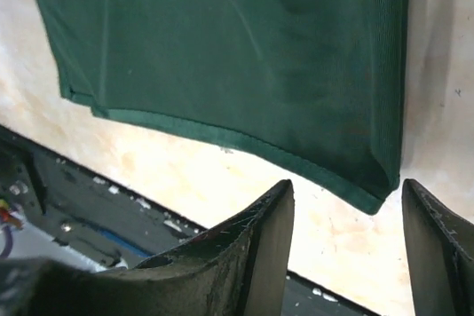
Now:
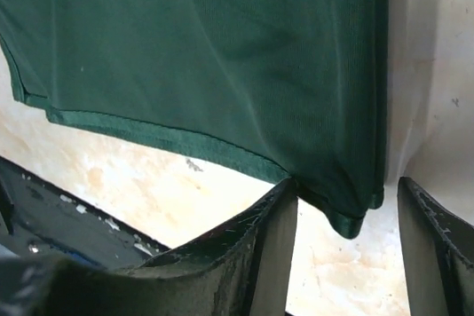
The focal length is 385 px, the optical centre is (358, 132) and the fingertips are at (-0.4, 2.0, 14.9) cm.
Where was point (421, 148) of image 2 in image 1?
[429, 131]
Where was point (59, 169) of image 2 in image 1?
[94, 152]
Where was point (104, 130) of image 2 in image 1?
[145, 125]
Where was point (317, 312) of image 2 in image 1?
[333, 276]
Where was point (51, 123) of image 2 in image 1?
[93, 117]
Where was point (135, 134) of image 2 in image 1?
[175, 129]
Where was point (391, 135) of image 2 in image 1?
[406, 120]
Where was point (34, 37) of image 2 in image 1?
[85, 43]
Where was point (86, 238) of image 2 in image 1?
[117, 216]
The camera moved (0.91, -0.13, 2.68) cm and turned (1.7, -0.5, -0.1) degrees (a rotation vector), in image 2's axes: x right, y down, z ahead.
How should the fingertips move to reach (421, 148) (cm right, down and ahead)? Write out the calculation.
In image 1: (429, 131)
Lens distortion: small, but there's too little parallax to triangulate reliably
Estimated depth ≈ 14.1 cm
Right of the camera = (x − centre x) × depth / focal length = (421 − 358) × 14.1 / 385 = 2.3 cm
Down from the camera = (y − centre y) × depth / focal length = (148 − 132) × 14.1 / 385 = 0.6 cm
Offset = (right, down, depth) − fingertips = (2.3, 0.6, 14.1) − (-0.4, 2.0, 14.9) = (2.7, -1.4, -0.8) cm
If I closed now, would that point be between the fingertips? maybe
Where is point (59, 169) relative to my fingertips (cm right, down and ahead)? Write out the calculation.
In image 1: (94, 152)
Lens distortion: small
With the camera's turn undone = (94, 152) rotated by (-1.7, 0.5, 0.1) degrees = (98, 163)
Shift in x = 98 − 59 = 39 px
Pixels from centre = 98 − 358 = -260 px
Depth = (focal length × move right − pixels from centre × move ahead) / shift = (385 × 0.91 − (-260) × 2.68) / 39 = (350.35 − (-696.8)) / 39 = 1047.15 / 39 = 26.9 cm
Right of the camera ≈ -21.1 cm
Down from the camera ≈ 2.6 cm
Offset = (right, down, depth) − fingertips = (-21.1, 2.6, 26.9) − (-0.4, 2.0, 14.9) = (-20.7, 0.6, 12.0) cm
If I closed now, would that point be between the fingertips? no
